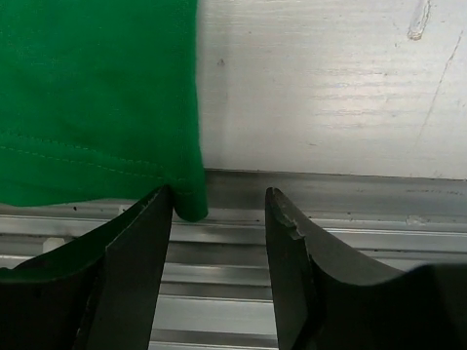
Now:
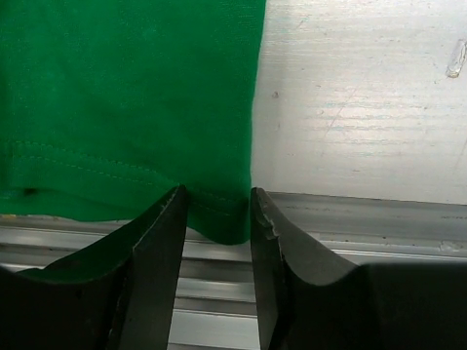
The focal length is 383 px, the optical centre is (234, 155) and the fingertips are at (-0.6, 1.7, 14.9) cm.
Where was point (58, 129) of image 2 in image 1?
out of view
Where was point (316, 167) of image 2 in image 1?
[269, 141]
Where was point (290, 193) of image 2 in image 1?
[243, 170]
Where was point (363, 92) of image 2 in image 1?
[317, 57]
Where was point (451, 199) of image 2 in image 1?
[415, 172]
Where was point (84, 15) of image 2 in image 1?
out of view
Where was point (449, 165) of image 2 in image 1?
[412, 136]
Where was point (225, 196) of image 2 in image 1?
[175, 173]
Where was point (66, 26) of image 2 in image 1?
out of view
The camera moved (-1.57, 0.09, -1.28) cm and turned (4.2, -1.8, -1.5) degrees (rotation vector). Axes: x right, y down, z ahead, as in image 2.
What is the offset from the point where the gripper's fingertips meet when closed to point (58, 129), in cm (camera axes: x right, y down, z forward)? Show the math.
In image 1: out of view, so can't triangulate
Depth by eye ≈ 15.3 cm
Right of the camera = (x − centre x) × depth ÷ focal length = (58 − 234) × 15.3 ÷ 383 = -7.0 cm
Down from the camera = (y − centre y) × depth ÷ focal length = (129 − 155) × 15.3 ÷ 383 = -1.0 cm
Offset = (right, down, depth) − fingertips = (-7.0, -1.0, 15.3) − (-0.6, 1.7, 14.9) = (-6.4, -2.7, 0.4) cm
Would the fingertips close on that exact spot? no
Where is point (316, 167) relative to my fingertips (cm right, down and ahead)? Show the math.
In image 1: (269, 141)
Lens distortion: small
With the camera's turn undone = (269, 141) rotated by (-4.2, 1.8, 1.5) degrees = (281, 170)
Shift in x = 281 − 316 = -35 px
Pixels from centre = 281 − 234 = 47 px
Depth = (focal length × move right − pixels from centre × move ahead) ÷ shift = (383 × (-1.57) − 47 × (-1.28)) ÷ (-35) = (-601.31 − (-60.16)) ÷ (-35) = -541.15 ÷ (-35) = 15.5 cm
Right of the camera = (x − centre x) × depth ÷ focal length = (316 − 234) × 15.5 ÷ 383 = 3.3 cm
Down from the camera = (y − centre y) × depth ÷ focal length = (167 − 155) × 15.5 ÷ 383 = 0.5 cm
Offset = (right, down, depth) − fingertips = (3.3, 0.5, 15.5) − (-0.6, 1.7, 14.9) = (3.9, -1.2, 0.6) cm
Would the fingertips close on that exact spot? maybe
